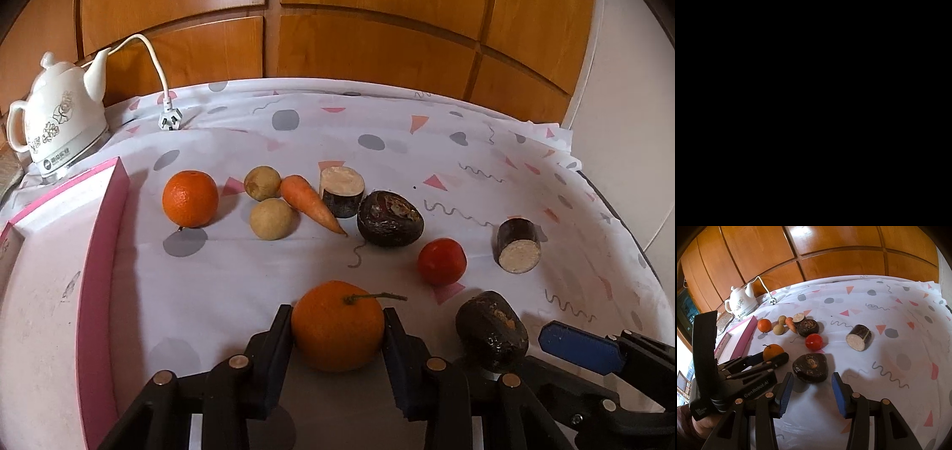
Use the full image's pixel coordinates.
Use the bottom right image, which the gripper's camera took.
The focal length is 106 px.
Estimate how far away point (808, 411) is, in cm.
11.6
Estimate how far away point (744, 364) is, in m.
0.158
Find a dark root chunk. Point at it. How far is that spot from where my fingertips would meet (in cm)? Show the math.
Where the fingertips would meet: pixel (812, 375), depth ≈ 12.9 cm
Dark root chunk: pixel (810, 368), depth ≈ 13.3 cm
Forward = object depth - fingertip depth = 13.3 - 12.9 = 0.4 cm
Right of the fingertips ≈ -0.3 cm
Down from the fingertips ≈ -0.8 cm
Straight-line distance = √(forward² + right² + down²) = √(0.4² + (-0.3)² + (-0.8)²) = 0.9 cm
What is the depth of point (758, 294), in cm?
52.9
